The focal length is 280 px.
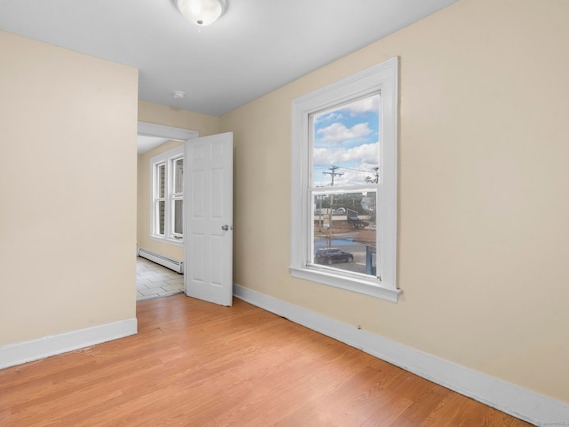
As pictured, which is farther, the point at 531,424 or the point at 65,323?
the point at 65,323

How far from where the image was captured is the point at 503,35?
1.83m

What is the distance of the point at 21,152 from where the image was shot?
2197 mm

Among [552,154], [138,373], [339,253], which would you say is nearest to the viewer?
[552,154]

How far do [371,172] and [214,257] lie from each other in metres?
2.25

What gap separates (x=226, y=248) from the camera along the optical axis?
3617 millimetres

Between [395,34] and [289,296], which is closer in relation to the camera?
[395,34]

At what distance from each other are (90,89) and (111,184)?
881 millimetres

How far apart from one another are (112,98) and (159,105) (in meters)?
1.14

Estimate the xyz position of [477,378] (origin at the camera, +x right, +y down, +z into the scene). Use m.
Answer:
(1.25, 1.07, 1.90)

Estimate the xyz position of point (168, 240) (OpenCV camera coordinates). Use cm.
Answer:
(-244, 57, 580)

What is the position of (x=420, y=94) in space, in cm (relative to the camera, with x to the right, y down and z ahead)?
(102, -90, 219)

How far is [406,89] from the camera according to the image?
2266 mm

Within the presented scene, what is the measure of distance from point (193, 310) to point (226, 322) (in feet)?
1.92

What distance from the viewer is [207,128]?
13.7ft

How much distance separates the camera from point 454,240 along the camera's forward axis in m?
2.03

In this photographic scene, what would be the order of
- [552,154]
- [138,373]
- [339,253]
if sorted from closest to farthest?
[552,154]
[138,373]
[339,253]

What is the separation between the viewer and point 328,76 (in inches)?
110

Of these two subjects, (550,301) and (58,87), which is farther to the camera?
(58,87)

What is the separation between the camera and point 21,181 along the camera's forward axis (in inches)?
86.4

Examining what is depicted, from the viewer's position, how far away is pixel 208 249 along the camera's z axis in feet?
12.3

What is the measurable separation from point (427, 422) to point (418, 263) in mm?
1001

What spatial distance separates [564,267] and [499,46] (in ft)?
4.51
